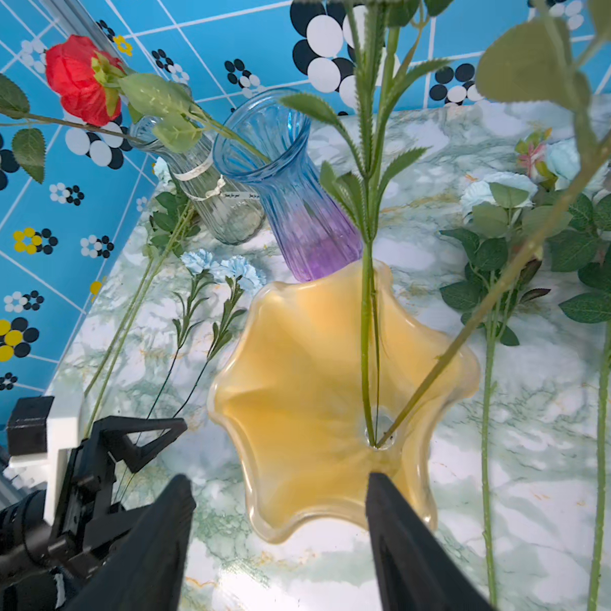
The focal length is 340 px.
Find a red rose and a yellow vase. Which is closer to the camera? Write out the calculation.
Red rose: at (93, 103), depth ~ 34.6 cm
Yellow vase: at (286, 399), depth ~ 23.9 cm
Compare the depths: 23.9 < 34.6
Answer: yellow vase
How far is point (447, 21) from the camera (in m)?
0.43
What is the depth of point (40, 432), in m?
0.24
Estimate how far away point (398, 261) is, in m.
0.44
